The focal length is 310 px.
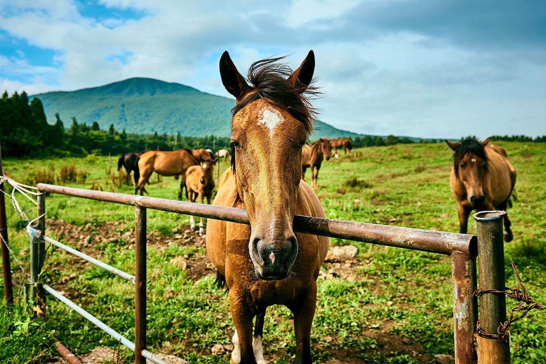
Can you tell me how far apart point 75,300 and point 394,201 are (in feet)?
29.2

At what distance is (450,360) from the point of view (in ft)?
10.1

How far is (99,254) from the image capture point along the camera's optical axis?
5922 mm

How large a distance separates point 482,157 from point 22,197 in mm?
14389

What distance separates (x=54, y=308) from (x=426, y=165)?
18638 millimetres

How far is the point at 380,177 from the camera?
15.5 m

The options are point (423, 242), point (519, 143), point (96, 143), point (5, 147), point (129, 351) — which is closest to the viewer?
point (423, 242)

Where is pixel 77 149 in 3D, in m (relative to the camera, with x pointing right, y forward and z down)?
(-27.03, 42.34, -4.53)

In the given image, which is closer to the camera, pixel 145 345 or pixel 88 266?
pixel 145 345

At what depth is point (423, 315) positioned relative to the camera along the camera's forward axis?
3.88 metres

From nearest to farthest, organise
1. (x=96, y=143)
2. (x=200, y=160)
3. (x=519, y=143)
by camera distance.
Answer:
(x=200, y=160) → (x=519, y=143) → (x=96, y=143)

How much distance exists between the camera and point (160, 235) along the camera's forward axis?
7.08 m

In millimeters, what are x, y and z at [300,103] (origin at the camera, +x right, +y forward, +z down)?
(170, 1902, -489)

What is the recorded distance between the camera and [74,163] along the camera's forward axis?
85.3ft

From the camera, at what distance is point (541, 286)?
14.9ft

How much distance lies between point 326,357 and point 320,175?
14.8 m

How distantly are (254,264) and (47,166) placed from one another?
28059 mm

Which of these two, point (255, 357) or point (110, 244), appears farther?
point (110, 244)

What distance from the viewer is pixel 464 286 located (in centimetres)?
106

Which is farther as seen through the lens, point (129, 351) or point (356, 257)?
point (356, 257)

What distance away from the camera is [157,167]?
1334cm

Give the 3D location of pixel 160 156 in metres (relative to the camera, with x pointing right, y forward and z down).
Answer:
(-4.93, 13.43, -1.13)

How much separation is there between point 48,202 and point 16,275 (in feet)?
22.4
